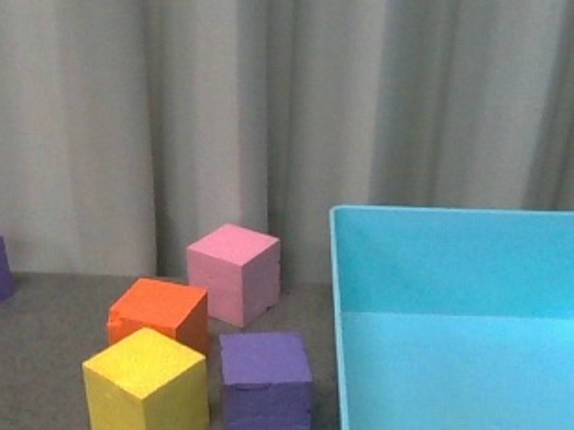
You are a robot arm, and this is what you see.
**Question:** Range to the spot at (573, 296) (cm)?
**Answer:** About 65.8 centimetres.

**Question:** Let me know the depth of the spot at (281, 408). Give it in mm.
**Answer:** About 475 millimetres.

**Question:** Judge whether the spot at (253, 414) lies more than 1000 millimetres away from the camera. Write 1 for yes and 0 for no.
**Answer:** 0

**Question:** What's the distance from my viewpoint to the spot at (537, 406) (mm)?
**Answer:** About 547 millimetres.

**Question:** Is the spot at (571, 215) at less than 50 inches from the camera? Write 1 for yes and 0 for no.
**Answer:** 1

